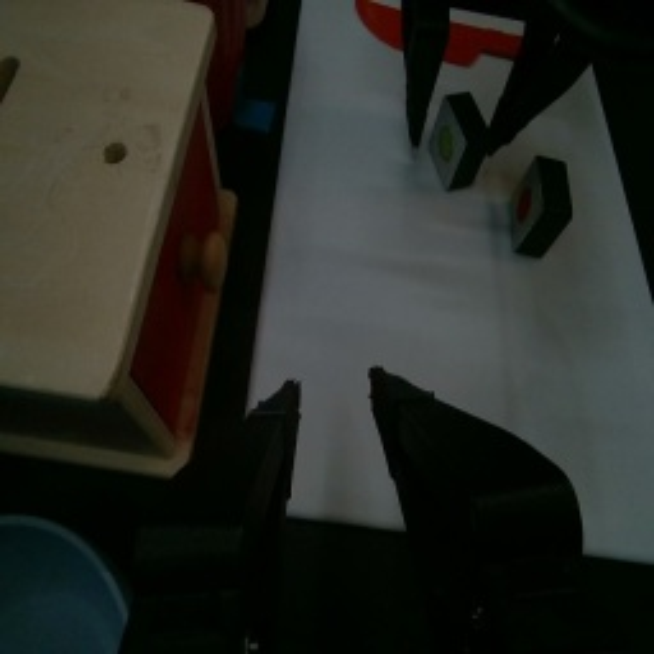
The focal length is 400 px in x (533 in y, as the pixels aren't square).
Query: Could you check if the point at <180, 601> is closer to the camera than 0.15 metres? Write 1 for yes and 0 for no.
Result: 1
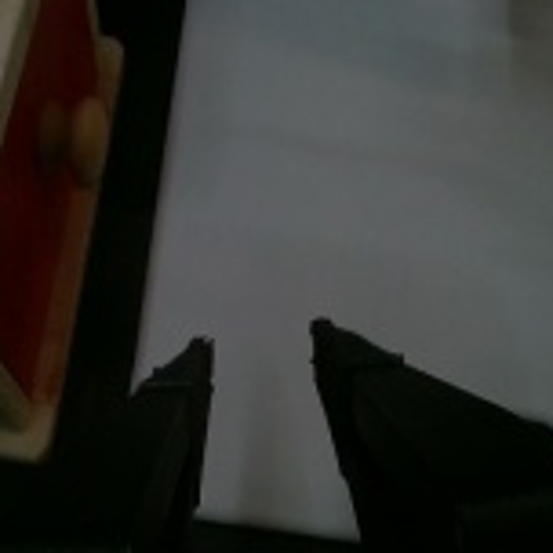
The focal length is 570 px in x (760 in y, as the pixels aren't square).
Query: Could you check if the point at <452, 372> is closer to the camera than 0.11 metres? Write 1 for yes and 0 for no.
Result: 0
